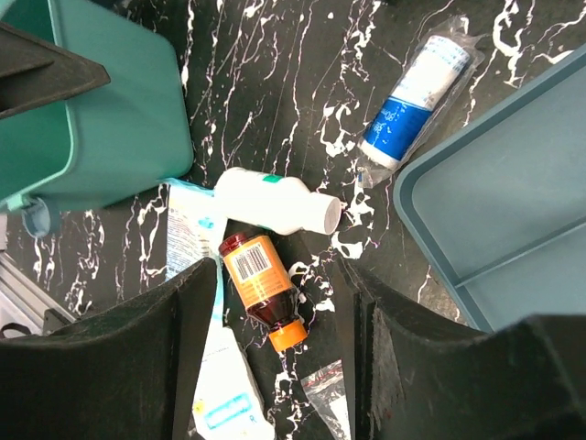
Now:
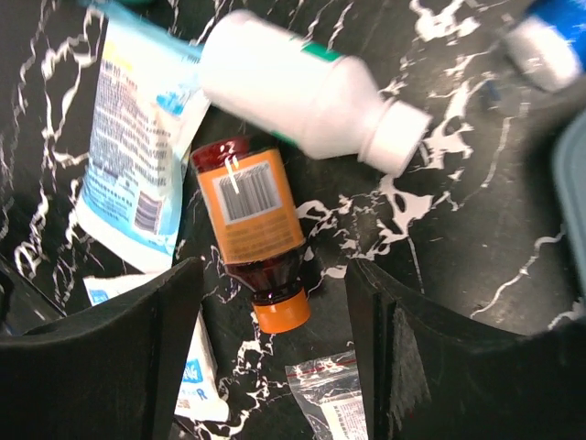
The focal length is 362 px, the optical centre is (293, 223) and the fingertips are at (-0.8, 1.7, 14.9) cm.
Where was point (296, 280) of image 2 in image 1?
[294, 314]
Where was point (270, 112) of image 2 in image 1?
[255, 215]
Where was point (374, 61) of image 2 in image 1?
[309, 174]
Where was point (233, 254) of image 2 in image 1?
[248, 300]
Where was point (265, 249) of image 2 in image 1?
[265, 293]
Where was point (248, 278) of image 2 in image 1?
[261, 314]
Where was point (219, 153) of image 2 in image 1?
[232, 242]
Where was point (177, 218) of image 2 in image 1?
[221, 293]
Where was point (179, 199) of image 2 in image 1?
[220, 280]
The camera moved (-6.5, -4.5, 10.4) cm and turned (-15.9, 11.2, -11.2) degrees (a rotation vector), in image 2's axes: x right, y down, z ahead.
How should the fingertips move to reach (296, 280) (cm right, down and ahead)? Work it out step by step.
In image 1: (294, 314)
Lens distortion: small
With the camera's turn undone = (294, 314) rotated by (15.9, -11.2, 11.2) degrees = (215, 204)
Parallax in x = 215 − 296 = -81 px
Pixels from centre = 215 − 293 = -78 px
Depth = (focal length × move right − pixels from centre × move ahead) / parallax = (362 × (-6.5) − (-78) × 10.4) / (-81) = (-2353 − (-811.2)) / (-81) = -1541.8 / (-81) = 19.0 cm
Right of the camera = (x − centre x) × depth / focal length = (296 − 293) × 19.0 / 362 = 0.2 cm
Down from the camera = (y − centre y) × depth / focal length = (280 − 223) × 19.0 / 362 = 3.0 cm
From the fingertips = (right, down, depth) − fingertips = (0.2, 3.0, 19.0) − (-0.8, 1.7, 14.9) = (1.0, 1.3, 4.1) cm
Between the fingers? no
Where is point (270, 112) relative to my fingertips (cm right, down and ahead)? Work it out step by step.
In image 1: (255, 215)
Lens distortion: small
With the camera's turn undone = (255, 215) rotated by (15.9, -11.2, 11.2) degrees = (190, 93)
Parallax in x = 190 − 270 = -80 px
Pixels from centre = 190 − 293 = -103 px
Depth = (focal length × move right − pixels from centre × move ahead) / parallax = (362 × (-6.5) − (-103) × 10.4) / (-80) = (-2353 − (-1071.2)) / (-80) = -1281.8 / (-80) = 16.0 cm
Right of the camera = (x − centre x) × depth / focal length = (270 − 293) × 16.0 / 362 = -1.0 cm
Down from the camera = (y − centre y) × depth / focal length = (112 − 223) × 16.0 / 362 = -4.9 cm
From the fingertips = (right, down, depth) − fingertips = (-1.0, -4.9, 16.0) − (-0.8, 1.7, 14.9) = (-0.2, -6.6, 1.1) cm
Between the fingers? no
